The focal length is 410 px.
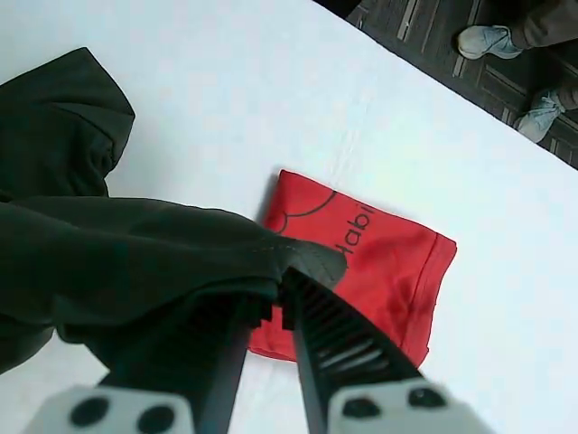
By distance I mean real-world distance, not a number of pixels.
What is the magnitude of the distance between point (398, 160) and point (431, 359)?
179 millimetres

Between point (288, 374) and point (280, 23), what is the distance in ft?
0.970

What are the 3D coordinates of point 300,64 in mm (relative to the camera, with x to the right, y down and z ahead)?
(14, -130, 364)

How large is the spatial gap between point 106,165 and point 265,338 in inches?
6.72

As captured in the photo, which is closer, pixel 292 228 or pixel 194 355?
pixel 194 355

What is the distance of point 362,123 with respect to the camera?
376mm

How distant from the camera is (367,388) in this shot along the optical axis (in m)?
0.081

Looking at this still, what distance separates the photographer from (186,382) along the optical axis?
3.30 inches

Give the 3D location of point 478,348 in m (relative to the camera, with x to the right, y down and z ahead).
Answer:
(0.178, 0.125, 0.378)

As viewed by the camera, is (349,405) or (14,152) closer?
(349,405)

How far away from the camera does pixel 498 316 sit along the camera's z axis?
1.283 ft

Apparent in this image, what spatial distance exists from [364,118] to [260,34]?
11.8 cm

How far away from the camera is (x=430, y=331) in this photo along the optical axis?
331 mm

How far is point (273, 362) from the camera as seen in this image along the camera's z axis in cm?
31.7

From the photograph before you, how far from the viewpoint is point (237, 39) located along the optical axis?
1.146ft

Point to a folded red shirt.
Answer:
[371,258]

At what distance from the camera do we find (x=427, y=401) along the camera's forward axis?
0.251ft

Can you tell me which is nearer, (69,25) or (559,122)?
(69,25)
